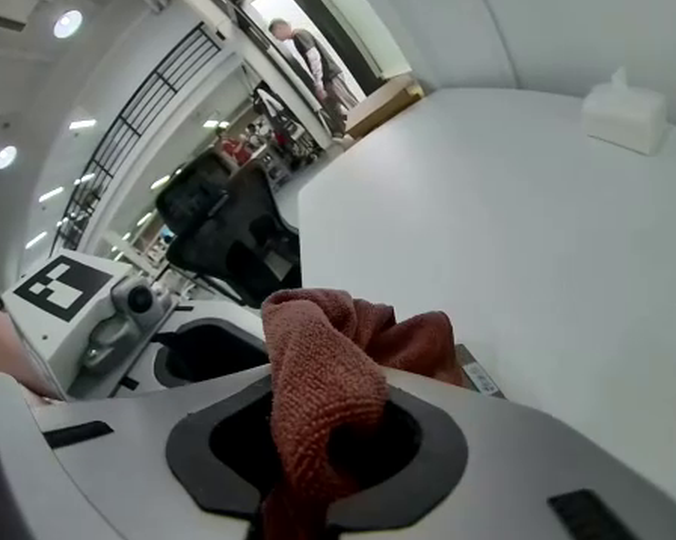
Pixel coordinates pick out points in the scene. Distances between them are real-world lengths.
Euclidean the point at (199, 110)–the point at (159, 135) = 1.02 m
direct distance the point at (168, 133)–the point at (156, 159) = 0.61 m
distance camera to the point at (482, 279) = 0.21 m
the point at (199, 110) depth (from camera) = 3.62 m
more remote of the point at (279, 47) and the point at (138, 97) = the point at (138, 97)
the point at (156, 159) depth = 3.66 m
distance between the point at (279, 47) and the point at (138, 97) = 3.64 m
the point at (159, 135) camera range = 3.49 m
